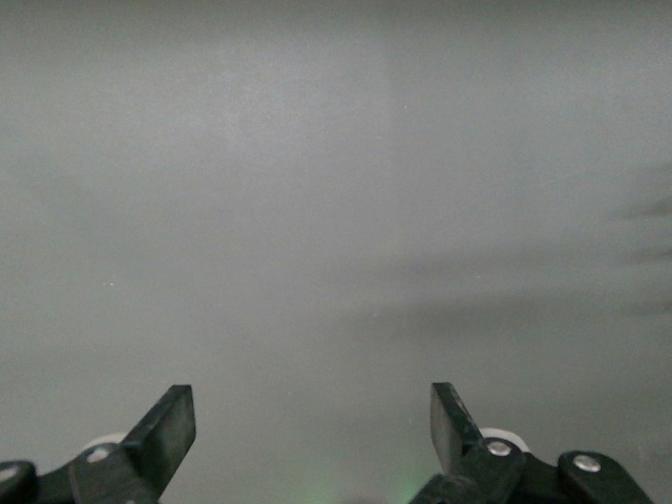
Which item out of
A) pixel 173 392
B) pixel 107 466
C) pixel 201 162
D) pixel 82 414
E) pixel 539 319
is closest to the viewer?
pixel 107 466

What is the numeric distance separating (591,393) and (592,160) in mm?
350

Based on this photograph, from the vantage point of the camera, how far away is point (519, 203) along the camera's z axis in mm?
560

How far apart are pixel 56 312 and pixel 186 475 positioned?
13.01 inches

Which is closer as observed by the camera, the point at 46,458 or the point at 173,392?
the point at 173,392

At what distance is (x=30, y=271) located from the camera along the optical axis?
0.59 metres

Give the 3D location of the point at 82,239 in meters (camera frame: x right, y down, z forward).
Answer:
(-0.371, -0.024, 0.583)

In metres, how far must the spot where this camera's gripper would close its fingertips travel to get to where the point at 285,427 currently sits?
0.53

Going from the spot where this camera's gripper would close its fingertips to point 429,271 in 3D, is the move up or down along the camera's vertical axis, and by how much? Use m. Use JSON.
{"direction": "up", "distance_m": 0.041}

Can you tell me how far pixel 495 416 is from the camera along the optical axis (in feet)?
2.06

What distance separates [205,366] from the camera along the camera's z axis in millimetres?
621

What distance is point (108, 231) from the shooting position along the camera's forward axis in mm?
580

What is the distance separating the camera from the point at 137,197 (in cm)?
56.9

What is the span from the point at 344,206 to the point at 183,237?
0.771 ft

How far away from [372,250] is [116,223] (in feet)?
1.20

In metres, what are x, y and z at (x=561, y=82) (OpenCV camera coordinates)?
(0.289, -0.227, 0.526)

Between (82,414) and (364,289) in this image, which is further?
(82,414)

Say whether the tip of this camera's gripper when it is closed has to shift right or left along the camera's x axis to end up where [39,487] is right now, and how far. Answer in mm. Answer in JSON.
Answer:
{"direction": "left", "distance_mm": 64}

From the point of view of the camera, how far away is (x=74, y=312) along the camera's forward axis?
0.61 m

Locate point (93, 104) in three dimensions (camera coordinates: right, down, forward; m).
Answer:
(-0.330, -0.205, 0.543)

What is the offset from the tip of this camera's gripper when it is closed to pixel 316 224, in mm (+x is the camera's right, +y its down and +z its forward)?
(-21, -108, 408)

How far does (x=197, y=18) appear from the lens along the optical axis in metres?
0.52

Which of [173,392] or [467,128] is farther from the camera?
[467,128]

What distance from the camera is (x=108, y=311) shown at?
0.60 meters

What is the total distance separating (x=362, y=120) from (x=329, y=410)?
17.04 inches

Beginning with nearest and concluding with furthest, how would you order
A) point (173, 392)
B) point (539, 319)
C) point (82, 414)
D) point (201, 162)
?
point (173, 392), point (201, 162), point (539, 319), point (82, 414)

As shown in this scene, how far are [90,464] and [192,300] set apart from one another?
0.52 meters
